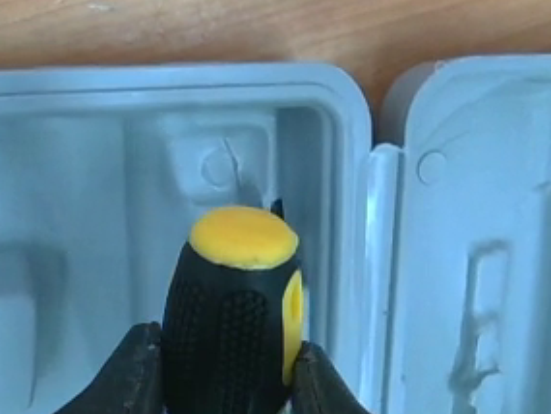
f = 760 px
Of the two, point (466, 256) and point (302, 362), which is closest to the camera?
point (302, 362)
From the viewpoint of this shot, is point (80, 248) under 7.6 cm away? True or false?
false
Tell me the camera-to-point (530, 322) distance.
20.8 cm
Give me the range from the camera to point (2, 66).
15.3 cm
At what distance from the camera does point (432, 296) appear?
19.8 cm
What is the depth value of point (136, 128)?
16.0 cm
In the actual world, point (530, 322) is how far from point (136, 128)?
12.0 cm
